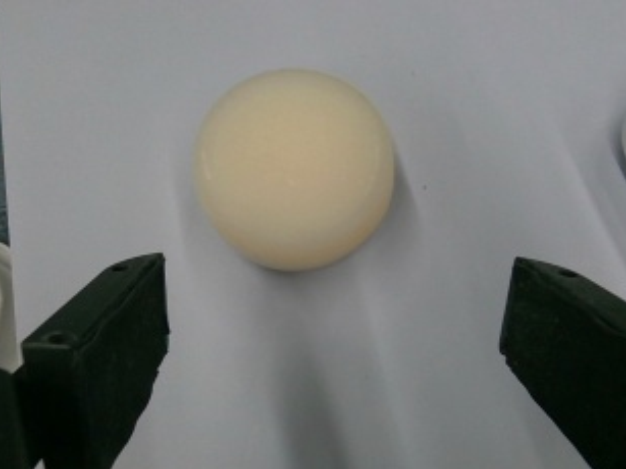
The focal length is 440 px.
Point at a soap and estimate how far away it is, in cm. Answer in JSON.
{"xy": [292, 178], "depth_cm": 13.1}
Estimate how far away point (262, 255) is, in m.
0.14
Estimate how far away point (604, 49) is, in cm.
18.4
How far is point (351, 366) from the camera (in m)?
0.15
